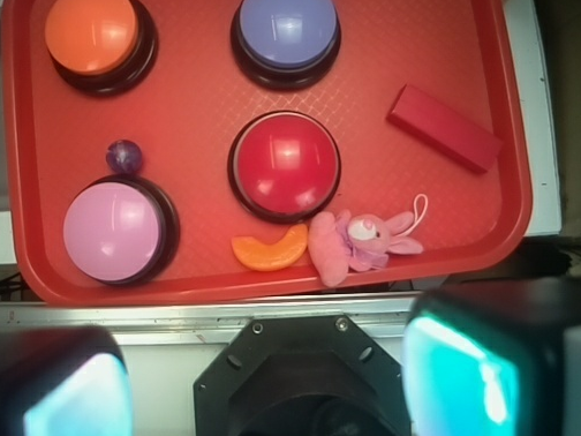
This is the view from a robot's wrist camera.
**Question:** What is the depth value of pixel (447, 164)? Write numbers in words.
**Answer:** Three hundred fifteen millimetres.

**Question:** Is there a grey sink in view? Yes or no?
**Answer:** No.

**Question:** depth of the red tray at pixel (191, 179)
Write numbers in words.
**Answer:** Two hundred ninety-four millimetres.

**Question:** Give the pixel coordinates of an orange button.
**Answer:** (93, 32)

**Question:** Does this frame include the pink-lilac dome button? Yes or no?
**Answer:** Yes.

